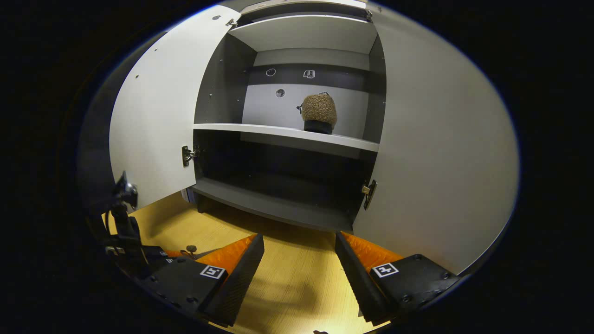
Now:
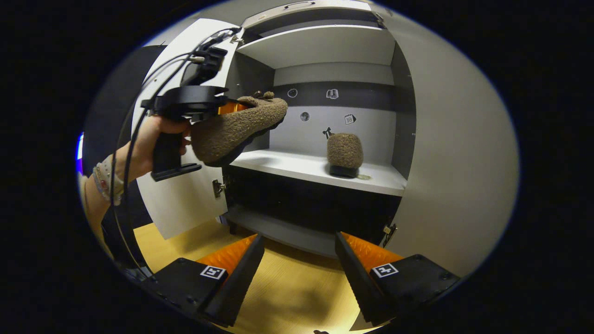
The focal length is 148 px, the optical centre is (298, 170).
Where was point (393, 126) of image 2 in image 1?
[365, 105]
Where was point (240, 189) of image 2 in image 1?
[210, 160]
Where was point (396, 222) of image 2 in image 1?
[374, 179]
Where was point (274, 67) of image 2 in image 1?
[258, 49]
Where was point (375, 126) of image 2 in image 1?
[348, 103]
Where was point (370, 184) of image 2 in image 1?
[344, 138]
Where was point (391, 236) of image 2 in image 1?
[372, 196]
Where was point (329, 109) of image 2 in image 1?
[304, 87]
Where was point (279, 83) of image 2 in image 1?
[259, 63]
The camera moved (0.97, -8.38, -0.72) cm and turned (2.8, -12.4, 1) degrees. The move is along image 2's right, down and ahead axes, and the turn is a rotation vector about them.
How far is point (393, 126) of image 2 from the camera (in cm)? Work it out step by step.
Match in image 1: (365, 105)
Lens distortion: too large to triangulate
Estimated depth ≈ 40.6 cm
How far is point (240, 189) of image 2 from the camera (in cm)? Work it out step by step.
Match in image 1: (210, 160)
Lens distortion: too large to triangulate
Estimated depth ≈ 49.0 cm
